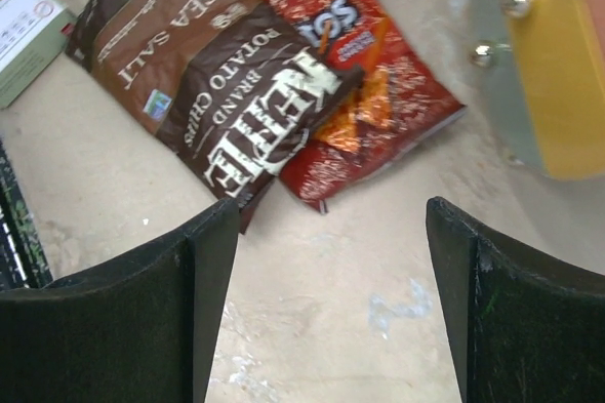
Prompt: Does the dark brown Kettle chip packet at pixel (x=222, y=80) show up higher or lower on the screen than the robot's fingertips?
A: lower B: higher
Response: B

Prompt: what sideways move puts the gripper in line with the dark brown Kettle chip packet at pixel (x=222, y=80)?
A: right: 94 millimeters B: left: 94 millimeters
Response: B

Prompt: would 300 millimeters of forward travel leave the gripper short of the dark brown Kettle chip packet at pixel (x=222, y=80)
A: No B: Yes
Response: A

